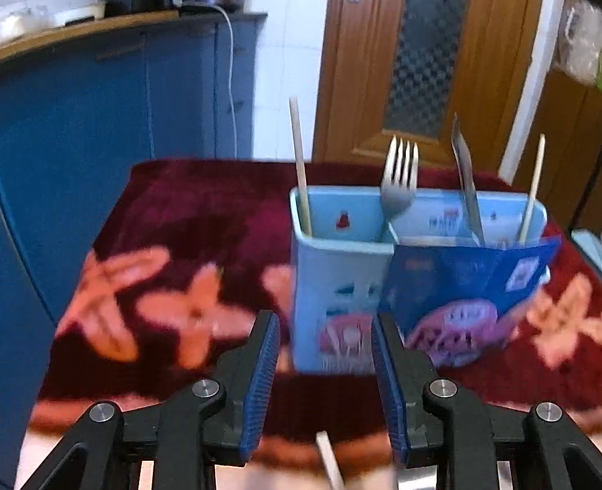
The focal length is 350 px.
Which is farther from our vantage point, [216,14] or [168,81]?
[216,14]

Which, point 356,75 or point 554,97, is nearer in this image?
point 554,97

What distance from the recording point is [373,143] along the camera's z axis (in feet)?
4.881

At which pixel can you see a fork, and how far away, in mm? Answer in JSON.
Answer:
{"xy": [397, 180], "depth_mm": 224}

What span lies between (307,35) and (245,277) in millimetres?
1326

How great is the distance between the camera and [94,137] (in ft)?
2.071

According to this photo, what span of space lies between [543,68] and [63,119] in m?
1.581

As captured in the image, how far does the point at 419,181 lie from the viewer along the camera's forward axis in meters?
0.481

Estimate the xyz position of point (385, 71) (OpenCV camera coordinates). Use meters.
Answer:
(0.337, -0.704, 1.284)

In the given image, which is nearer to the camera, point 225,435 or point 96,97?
point 225,435

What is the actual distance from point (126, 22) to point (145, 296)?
64.5 cm

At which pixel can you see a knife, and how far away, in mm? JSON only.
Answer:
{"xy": [467, 186], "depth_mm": 219}

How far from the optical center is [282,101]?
1486 millimetres

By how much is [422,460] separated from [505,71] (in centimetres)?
155.1

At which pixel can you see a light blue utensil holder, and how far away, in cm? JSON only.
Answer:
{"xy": [336, 295], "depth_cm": 19.5}

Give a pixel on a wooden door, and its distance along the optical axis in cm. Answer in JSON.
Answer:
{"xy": [427, 9], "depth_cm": 109.1}

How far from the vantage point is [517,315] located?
22.2 centimetres

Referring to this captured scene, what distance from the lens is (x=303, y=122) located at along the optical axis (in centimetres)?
152.9

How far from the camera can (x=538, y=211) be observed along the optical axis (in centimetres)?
23.0

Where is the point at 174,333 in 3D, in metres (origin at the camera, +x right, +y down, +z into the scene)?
(-0.103, 0.071, 0.267)

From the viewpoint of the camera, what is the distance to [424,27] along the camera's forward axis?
3.741 feet
